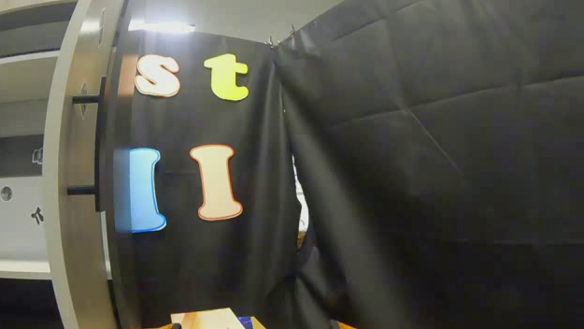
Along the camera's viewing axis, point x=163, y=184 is 90.6cm out.
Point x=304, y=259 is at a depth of 111.0cm.
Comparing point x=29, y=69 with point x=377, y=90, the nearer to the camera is point x=29, y=69.
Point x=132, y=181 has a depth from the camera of 78.9cm.
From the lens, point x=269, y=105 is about 123.6cm away.
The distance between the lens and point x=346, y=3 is 94.5cm.
